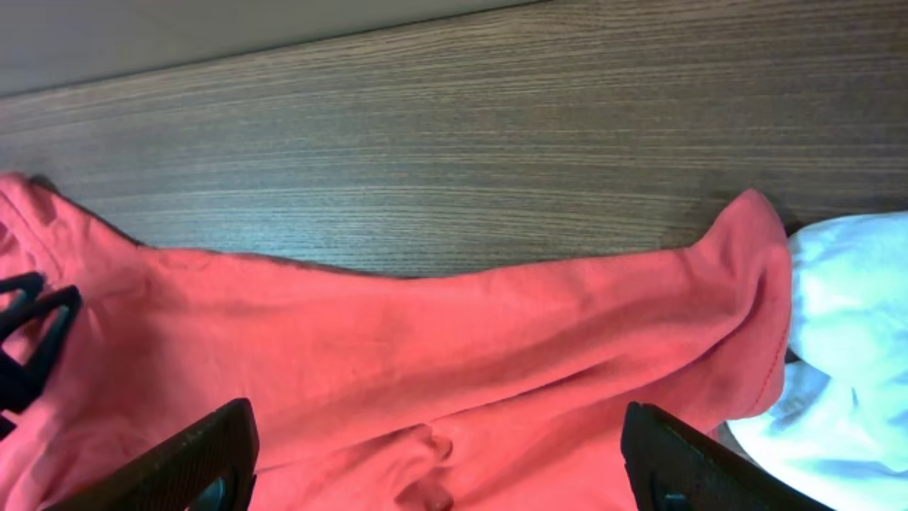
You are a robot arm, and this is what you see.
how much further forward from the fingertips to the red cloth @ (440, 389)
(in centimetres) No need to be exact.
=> 14 cm from the fingertips.
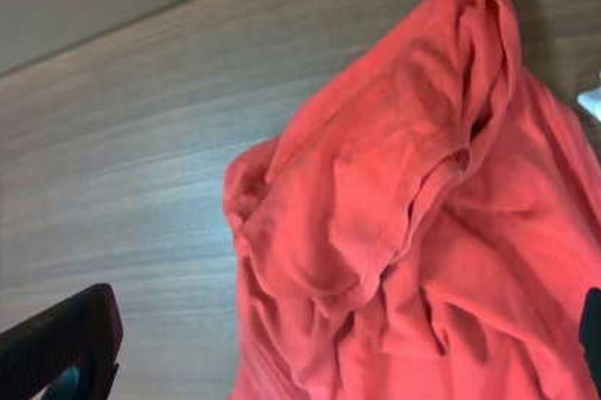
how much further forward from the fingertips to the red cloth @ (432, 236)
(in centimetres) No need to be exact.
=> 17 cm from the fingertips.
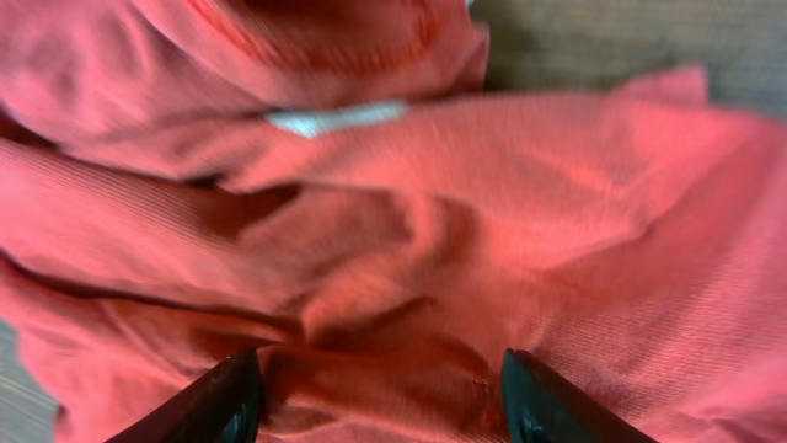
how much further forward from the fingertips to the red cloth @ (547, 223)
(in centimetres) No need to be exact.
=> 1 cm from the fingertips.
